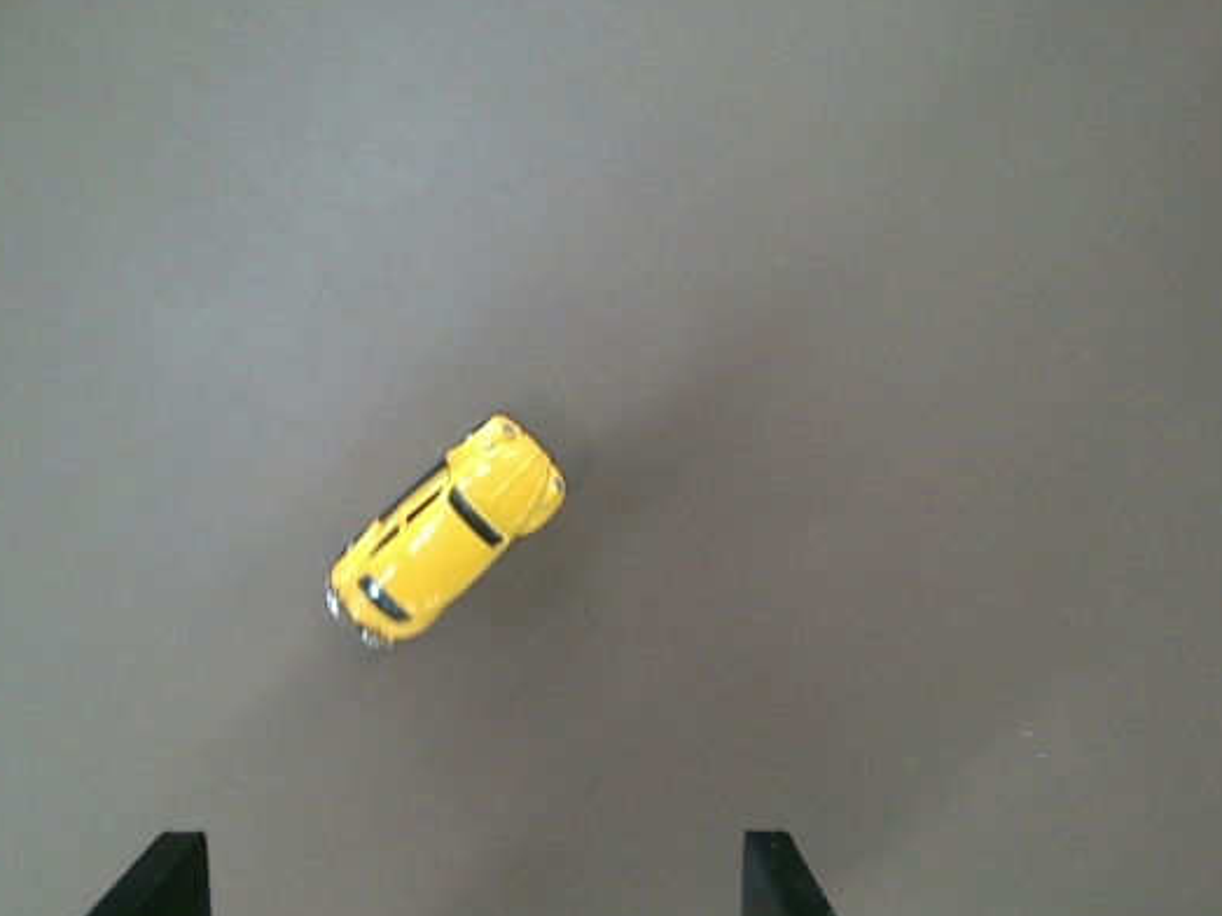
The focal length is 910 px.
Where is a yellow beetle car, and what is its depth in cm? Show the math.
Pixel: (494, 489)
Endpoints: (349, 621), (541, 447)
Apparent size = √((541 − 349)² + (621 − 447)²) = 259 px
Real size ≈ 10.9 cm
Depth = focal length × real size / apparent size = 910 × 10.9 / 259 = 38.3 cm
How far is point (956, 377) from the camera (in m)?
0.407
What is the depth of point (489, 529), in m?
0.369
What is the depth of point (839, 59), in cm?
37.5
